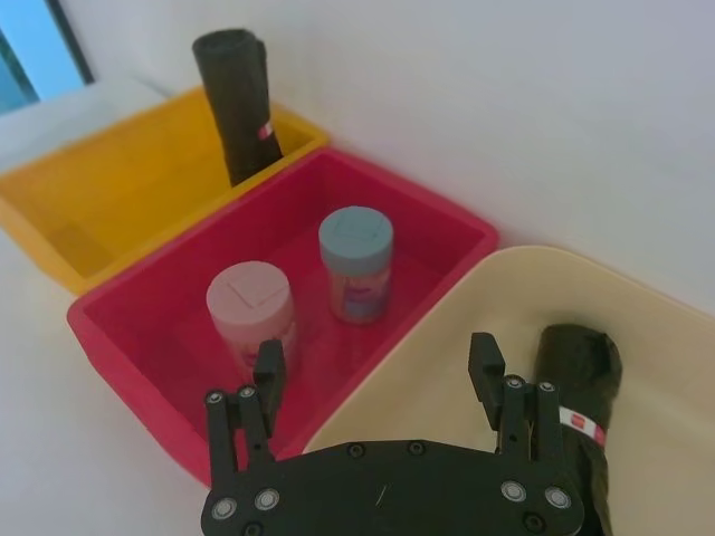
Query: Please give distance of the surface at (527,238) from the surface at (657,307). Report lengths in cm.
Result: around 9.2 cm
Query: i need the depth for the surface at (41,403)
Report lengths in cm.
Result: around 30.7 cm
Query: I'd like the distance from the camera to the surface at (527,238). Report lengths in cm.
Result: around 31.9 cm
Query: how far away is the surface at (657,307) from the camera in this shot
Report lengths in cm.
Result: around 26.4 cm
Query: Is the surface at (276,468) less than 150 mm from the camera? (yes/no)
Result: yes
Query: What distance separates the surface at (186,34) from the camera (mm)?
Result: around 481 mm
